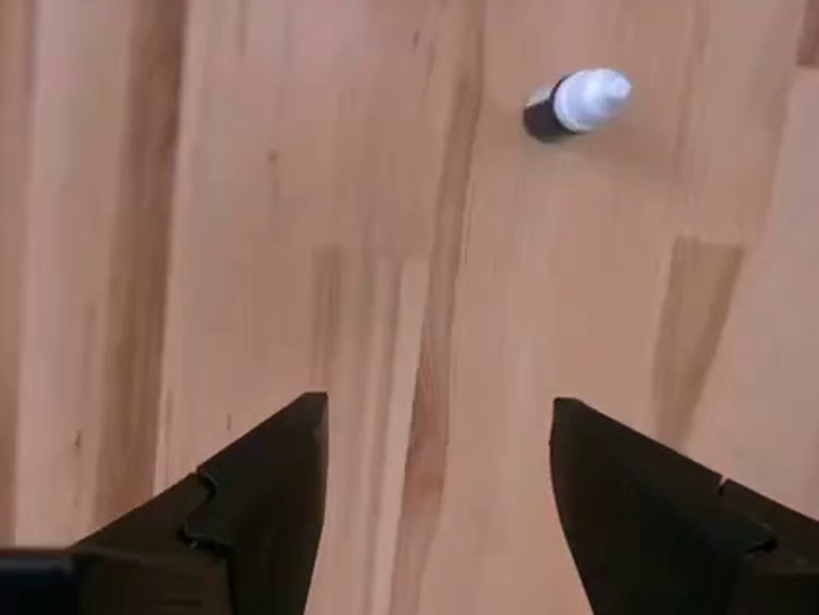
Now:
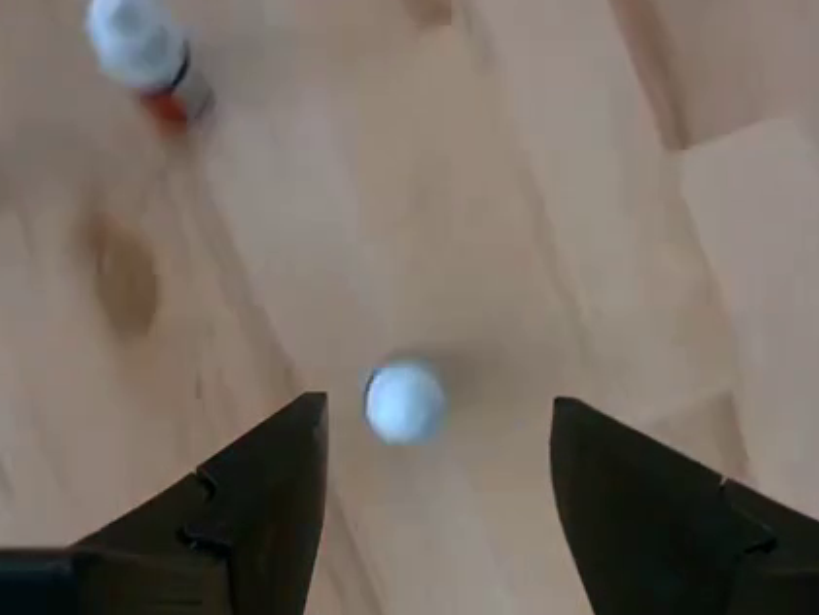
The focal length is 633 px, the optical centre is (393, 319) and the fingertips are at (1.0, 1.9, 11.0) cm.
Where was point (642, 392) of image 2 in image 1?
[694, 211]
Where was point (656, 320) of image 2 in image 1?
[727, 171]
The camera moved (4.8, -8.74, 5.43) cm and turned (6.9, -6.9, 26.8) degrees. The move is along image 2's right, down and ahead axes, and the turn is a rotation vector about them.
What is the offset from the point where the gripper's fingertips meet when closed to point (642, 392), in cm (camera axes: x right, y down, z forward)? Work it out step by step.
Same point in image 1: (694, 211)
Lens distortion: small
Without the rotation = (694, 211) rotated by (-6.9, 6.9, -26.8) degrees = (713, 136)
Shift in y = 136 - 392 = -256 px
Pixels from centre = 136 - 319 = -183 px
Depth = (focal length * move down - pixels from centre * move ahead) / shift = (633 * (-8.74) - (-183) * 5.43) / (-256) = (-5532.42 - (-993.69)) / (-256) = -4538.73 / (-256) = 17.7 cm
Right of the camera = (x - centre x) * depth / focal length = (642 - 393) * 17.7 / 633 = 7.0 cm
Down from the camera = (y - centre y) * depth / focal length = (392 - 319) * 17.7 / 633 = 2.0 cm
Offset = (right, down, depth) - fingertips = (7.0, 2.0, 17.7) - (1.0, 1.9, 11.0) = (6.0, 0.1, 6.7) cm
Between the fingers? no
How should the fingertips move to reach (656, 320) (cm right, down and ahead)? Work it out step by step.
Same point in image 1: (727, 171)
Lens distortion: small
Without the rotation = (727, 171) rotated by (-6.9, 6.9, -26.8) degrees = (723, 85)
Shift in y = 85 - 320 = -235 px
Pixels from centre = 85 - 319 = -234 px
Depth = (focal length * move down - pixels from centre * move ahead) / shift = (633 * (-8.74) - (-234) * 5.43) / (-235) = (-5532.42 - (-1270.62)) / (-235) = -4261.8 / (-235) = 18.1 cm
Right of the camera = (x - centre x) * depth / focal length = (656 - 393) * 18.1 / 633 = 7.5 cm
Down from the camera = (y - centre y) * depth / focal length = (320 - 319) * 18.1 / 633 = 0.0 cm
Offset = (right, down, depth) - fingertips = (7.5, 0.0, 18.1) - (1.0, 1.9, 11.0) = (6.5, -1.9, 7.1) cm
Between the fingers? no
